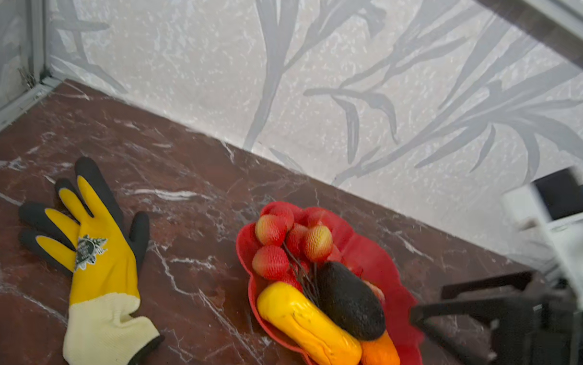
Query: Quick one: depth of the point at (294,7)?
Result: ~54.5 cm
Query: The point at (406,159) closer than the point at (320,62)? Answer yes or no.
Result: no
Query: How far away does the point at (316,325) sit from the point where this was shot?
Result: ~31.0 cm
